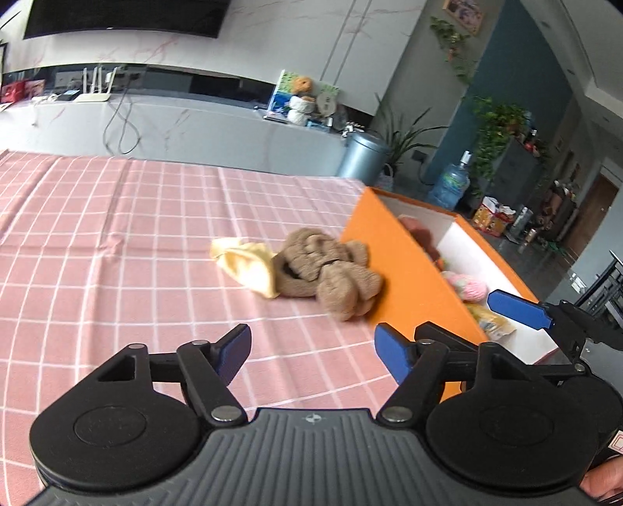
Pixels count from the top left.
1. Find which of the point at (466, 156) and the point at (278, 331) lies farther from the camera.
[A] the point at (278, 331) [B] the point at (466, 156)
[B] the point at (466, 156)
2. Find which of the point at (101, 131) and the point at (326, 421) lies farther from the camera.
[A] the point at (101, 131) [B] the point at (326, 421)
[A] the point at (101, 131)
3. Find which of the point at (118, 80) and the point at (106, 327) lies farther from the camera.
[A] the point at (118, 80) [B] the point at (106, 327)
[A] the point at (118, 80)
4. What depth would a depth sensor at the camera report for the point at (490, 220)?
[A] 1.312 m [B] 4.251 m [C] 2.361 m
[C] 2.361 m
